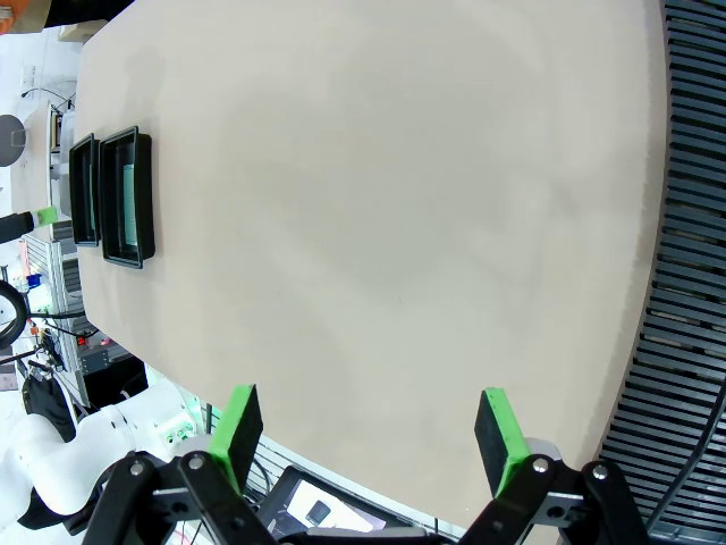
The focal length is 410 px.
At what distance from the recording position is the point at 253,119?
0.36m

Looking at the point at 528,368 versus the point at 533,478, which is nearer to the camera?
the point at 533,478

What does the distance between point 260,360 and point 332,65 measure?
0.988 ft

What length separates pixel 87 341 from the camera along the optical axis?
1.72m

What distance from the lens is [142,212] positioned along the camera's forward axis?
476 millimetres

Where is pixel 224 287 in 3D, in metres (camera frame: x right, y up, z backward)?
(-0.153, -0.005, -0.431)

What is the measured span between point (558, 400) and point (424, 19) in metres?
0.29

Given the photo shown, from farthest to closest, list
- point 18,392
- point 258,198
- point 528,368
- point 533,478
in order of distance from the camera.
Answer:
point 18,392
point 258,198
point 528,368
point 533,478

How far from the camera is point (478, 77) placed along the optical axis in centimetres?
24.3

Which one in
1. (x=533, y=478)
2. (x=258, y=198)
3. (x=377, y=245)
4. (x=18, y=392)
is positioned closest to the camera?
(x=533, y=478)

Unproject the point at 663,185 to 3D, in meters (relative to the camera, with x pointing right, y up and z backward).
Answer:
(0.182, 0.059, -0.192)

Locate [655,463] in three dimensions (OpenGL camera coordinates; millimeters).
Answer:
(197, -121, -202)

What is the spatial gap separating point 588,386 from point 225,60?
0.45 meters

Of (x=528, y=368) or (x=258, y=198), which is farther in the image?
(x=258, y=198)

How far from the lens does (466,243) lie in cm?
27.4

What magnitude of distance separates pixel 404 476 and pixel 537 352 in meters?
0.18

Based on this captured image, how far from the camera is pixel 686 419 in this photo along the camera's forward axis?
0.610 ft

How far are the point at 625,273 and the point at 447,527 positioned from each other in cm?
44.6

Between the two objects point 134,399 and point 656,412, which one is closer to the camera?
point 656,412

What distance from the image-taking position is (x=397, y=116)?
281mm

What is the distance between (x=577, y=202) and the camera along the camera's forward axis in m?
0.23

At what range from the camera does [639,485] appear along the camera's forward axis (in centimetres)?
21.0

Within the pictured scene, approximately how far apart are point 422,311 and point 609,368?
0.471 ft
